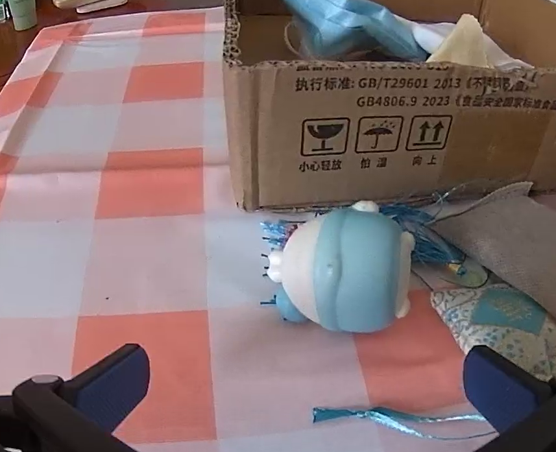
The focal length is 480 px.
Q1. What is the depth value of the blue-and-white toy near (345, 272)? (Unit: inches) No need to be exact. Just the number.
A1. 6

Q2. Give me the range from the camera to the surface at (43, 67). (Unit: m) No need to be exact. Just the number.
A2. 0.35

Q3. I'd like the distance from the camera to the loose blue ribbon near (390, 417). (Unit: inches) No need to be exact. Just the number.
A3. 6

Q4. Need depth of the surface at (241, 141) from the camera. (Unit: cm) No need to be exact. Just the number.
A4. 20

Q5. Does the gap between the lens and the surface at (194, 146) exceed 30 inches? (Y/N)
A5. N

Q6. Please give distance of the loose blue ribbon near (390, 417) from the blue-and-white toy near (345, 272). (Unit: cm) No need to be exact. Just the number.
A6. 6

